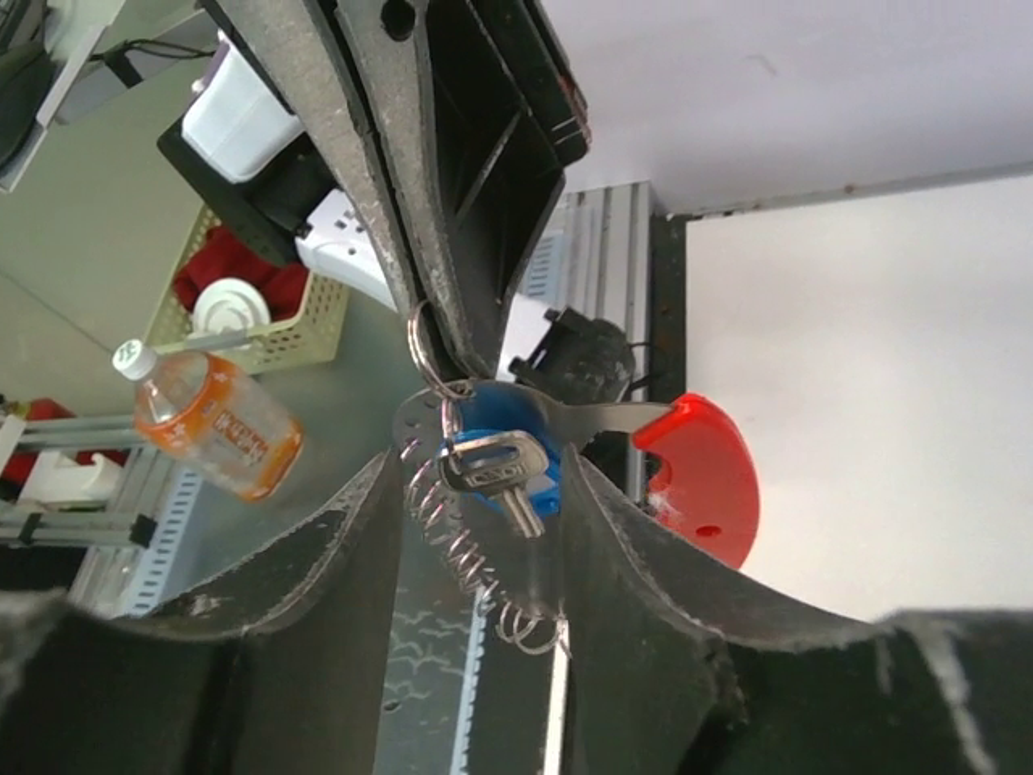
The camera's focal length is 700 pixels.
Operator: Does the right side of the frame lie nearer to the basket at pixel (292, 343) than the left side does?
Robot: no
Operator: Suppose a robot drags the basket at pixel (292, 343) a little to the left. Relative to the image, is that away from the centre or toward the centre?
Robot: away from the centre
